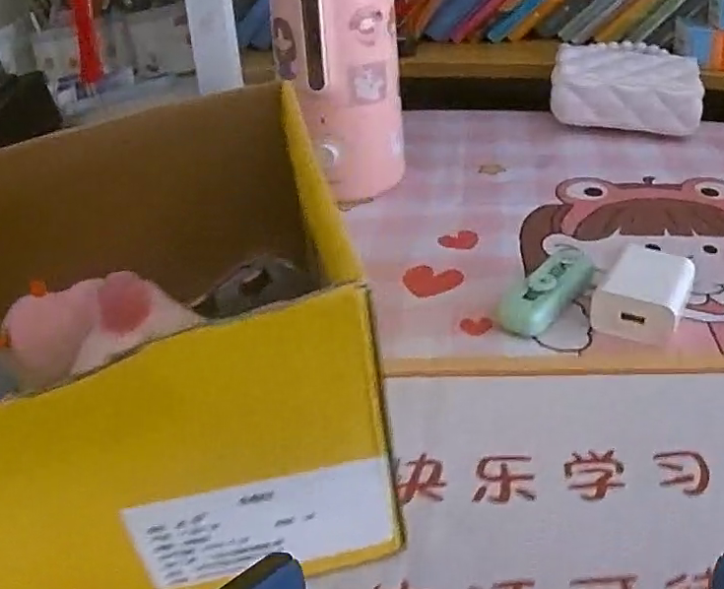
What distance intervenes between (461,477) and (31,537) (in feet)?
0.556

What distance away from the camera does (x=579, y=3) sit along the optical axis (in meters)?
0.671

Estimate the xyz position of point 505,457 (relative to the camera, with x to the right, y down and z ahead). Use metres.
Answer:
(0.059, 0.068, 0.297)

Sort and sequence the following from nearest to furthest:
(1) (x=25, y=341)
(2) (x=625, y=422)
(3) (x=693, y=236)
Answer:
(2) (x=625, y=422)
(1) (x=25, y=341)
(3) (x=693, y=236)

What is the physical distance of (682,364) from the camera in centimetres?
33.2

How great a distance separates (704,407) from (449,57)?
0.468m

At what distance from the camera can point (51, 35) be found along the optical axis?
86.1cm

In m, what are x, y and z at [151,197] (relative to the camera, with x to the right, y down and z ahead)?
(-0.116, -0.054, 0.388)

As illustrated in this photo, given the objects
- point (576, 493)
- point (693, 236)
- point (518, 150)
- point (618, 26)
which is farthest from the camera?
point (618, 26)

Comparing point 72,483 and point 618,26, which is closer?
point 72,483

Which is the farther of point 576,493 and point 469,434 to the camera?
point 469,434

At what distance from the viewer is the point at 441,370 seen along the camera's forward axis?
34.9 cm

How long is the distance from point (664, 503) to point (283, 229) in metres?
0.252

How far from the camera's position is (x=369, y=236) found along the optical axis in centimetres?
46.9

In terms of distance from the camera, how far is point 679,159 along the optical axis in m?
0.535

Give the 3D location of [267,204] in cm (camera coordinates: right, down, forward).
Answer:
(-5.3, -5.0, 40.4)

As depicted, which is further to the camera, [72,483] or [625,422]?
[625,422]

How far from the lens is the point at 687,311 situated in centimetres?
36.7

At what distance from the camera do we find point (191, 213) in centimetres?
39.7

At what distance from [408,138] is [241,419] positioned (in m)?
0.434

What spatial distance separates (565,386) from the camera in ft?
1.081

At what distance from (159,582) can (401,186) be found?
35.2 centimetres

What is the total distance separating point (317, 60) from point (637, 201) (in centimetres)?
23.5
